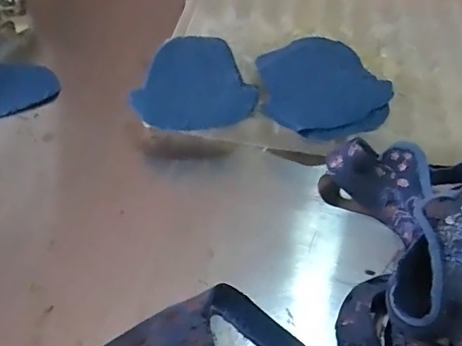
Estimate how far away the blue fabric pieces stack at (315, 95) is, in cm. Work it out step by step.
Endpoints: (260, 88), (393, 88)
True size ≈ 15.3 cm
Size in pixels = 393 − 260 = 133 px
Focal length ≈ 470 px
Depth = focal length × true size / size in pixels = 470 × 15.3 / 133 = 54.1 cm
